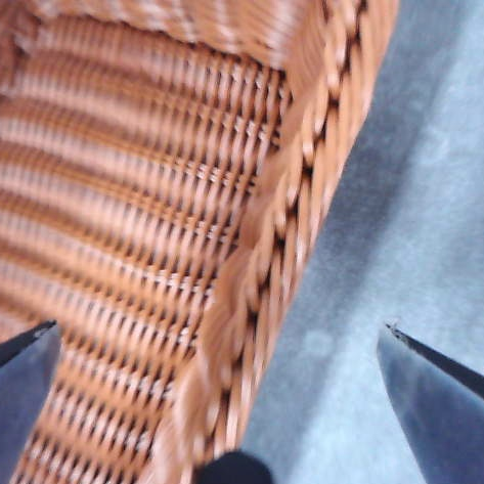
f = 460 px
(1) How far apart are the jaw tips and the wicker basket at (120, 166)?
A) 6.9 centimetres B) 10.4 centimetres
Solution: B
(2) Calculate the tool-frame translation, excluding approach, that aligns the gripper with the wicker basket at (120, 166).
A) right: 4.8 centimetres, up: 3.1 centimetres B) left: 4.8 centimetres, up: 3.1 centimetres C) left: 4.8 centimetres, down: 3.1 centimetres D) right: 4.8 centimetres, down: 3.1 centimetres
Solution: B
